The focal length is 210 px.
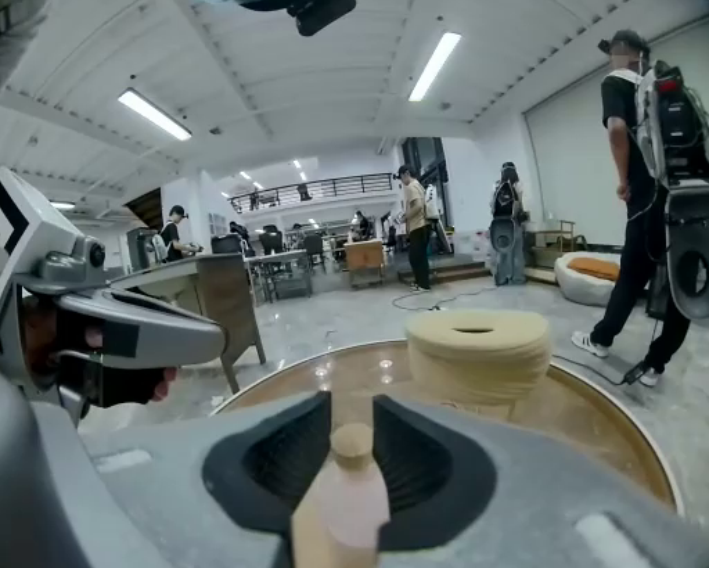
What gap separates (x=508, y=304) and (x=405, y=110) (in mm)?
3370

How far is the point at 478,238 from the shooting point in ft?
11.757

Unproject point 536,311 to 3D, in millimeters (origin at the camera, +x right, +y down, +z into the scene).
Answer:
(1621, 229, 1513)

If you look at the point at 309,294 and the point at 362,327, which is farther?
the point at 309,294

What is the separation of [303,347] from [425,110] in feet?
13.400

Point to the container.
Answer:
(339, 491)

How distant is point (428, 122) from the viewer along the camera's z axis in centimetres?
324.0

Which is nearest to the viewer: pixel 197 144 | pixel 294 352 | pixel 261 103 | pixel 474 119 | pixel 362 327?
pixel 294 352

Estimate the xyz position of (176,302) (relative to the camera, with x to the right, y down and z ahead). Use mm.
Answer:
(-1040, 103, 992)

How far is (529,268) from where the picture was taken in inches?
97.81

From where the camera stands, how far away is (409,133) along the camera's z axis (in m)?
3.327

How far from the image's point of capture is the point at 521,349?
19.4 cm

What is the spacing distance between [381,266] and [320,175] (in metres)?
3.144

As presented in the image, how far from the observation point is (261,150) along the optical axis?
324.2 cm

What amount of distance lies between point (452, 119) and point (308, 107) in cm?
265.4

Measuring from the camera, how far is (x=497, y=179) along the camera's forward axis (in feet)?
10.256

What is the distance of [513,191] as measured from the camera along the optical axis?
2.243 meters

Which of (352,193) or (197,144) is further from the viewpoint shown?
(352,193)
